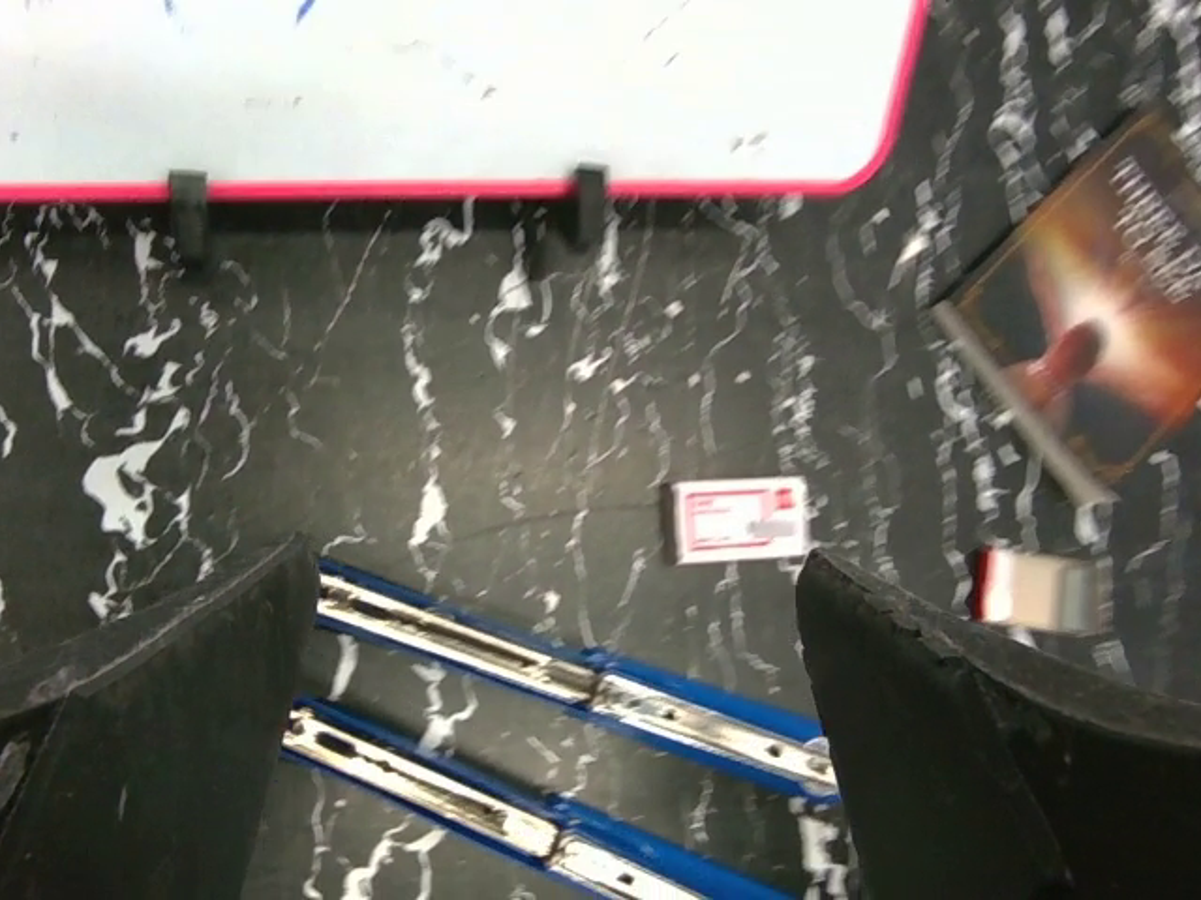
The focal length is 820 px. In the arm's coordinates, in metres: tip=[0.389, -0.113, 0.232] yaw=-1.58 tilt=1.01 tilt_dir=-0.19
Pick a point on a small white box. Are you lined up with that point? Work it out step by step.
Small white box: pixel (740, 516)
Where the gripper would land, going straight down: (421, 546)
Error right in the image ≈ 0.149 m
Error up in the image ≈ 0.014 m
Image right, in the arm's axes = (cos(yaw), sin(yaw)) = (cos(-1.58), sin(-1.58)) = (-0.009, -1.000)
Image up, in the arm's axes = (-sin(yaw), cos(yaw)) = (1.000, -0.009)
Move = error right × image right + error up × image up = 0.149 × (-0.009, -1.000) + 0.014 × (1.000, -0.009) = (0.013, -0.149) m
New position = tip + move = (0.389, -0.113) + (0.013, -0.149) = (0.402, -0.262) m
Length of the move = √(0.013² + (-0.149)²) = 0.150 m
Lined up (within 0.02 m)? 0.150 ≥ 0.02, so no
